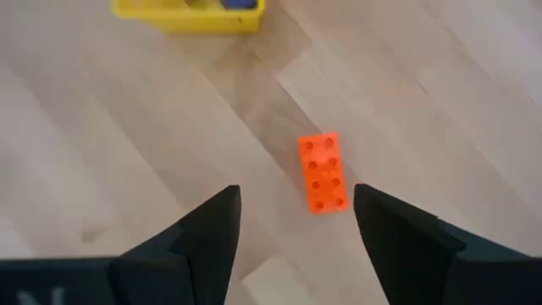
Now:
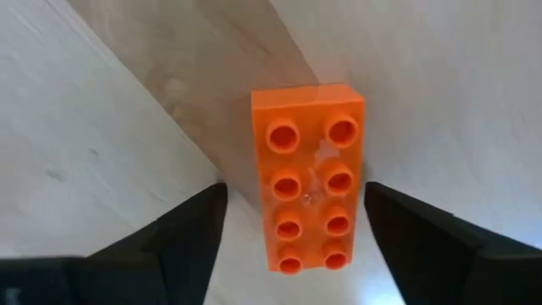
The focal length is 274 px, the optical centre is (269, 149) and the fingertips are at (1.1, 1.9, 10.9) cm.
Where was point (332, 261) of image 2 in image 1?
[338, 201]
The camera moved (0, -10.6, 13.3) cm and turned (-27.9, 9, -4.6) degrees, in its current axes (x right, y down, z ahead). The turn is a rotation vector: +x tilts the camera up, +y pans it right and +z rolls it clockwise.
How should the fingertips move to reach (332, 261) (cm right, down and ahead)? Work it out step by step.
Match in image 1: (338, 201)
Lens distortion: small
With the camera's turn undone = (338, 201) rotated by (27.9, -9, 4.6) degrees = (295, 68)
Disparity in y = 68 - 261 = -193 px
Pixels from centre = 68 - 149 = -81 px
Depth = (focal length * move down - pixels from centre * move ahead) / disparity = (274 * (-10.6) - (-81) * 13.3) / (-193) = (-2904.4 - (-1077.3)) / (-193) = -1827.1 / (-193) = 9.5 cm
Right of the camera = (x - centre x) * depth / focal length = (332 - 269) * 9.5 / 274 = 2.2 cm
Down from the camera = (y - centre y) * depth / focal length = (261 - 149) * 9.5 / 274 = 3.9 cm
From the fingertips = (right, down, depth) - fingertips = (2.2, 3.9, 9.5) - (1.1, 1.9, 10.9) = (1.1, 2.0, -1.4) cm
Between the fingers? maybe
